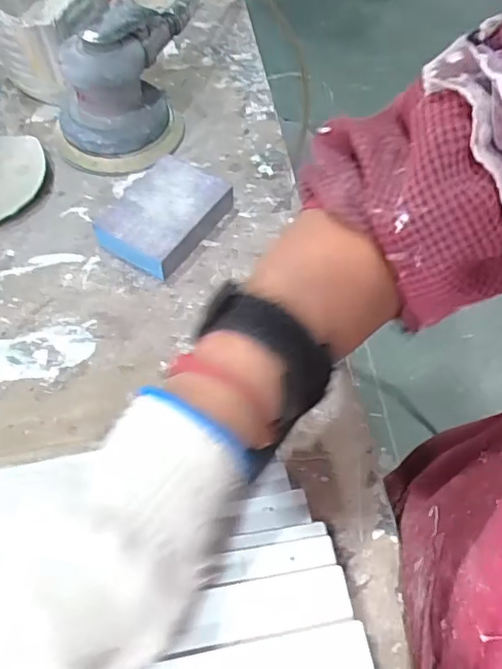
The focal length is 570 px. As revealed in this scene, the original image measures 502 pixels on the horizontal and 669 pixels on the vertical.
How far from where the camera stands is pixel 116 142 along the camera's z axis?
0.508m

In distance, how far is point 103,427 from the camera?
0.390m

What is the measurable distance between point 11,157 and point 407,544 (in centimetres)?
46.0

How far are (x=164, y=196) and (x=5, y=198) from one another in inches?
5.67

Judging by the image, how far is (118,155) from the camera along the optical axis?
0.512 meters

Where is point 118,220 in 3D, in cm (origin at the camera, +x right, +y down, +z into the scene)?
(-10.5, -9.0, 45.6)

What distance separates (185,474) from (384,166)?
0.490 ft

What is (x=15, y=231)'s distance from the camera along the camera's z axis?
0.486 metres

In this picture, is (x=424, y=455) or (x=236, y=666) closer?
(x=236, y=666)

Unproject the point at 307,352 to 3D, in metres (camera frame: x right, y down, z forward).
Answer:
(0.024, 0.008, 0.243)

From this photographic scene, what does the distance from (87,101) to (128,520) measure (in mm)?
420

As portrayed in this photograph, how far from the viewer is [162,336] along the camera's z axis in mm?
430

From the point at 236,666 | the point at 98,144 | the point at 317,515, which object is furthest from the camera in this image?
the point at 98,144

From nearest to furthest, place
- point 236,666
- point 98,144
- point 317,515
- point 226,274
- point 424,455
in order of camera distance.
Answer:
point 236,666 → point 317,515 → point 424,455 → point 226,274 → point 98,144

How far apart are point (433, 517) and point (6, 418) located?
0.284 meters

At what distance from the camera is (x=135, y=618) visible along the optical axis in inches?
7.33

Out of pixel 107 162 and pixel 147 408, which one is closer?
pixel 147 408

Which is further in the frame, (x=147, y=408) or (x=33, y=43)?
(x=33, y=43)

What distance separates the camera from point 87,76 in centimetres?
46.6

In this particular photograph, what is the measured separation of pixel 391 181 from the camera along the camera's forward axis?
0.788ft

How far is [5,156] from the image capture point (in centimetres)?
52.2

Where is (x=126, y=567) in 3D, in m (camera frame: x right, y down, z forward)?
(-0.041, 0.077, 0.188)

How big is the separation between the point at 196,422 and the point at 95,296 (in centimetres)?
26.0
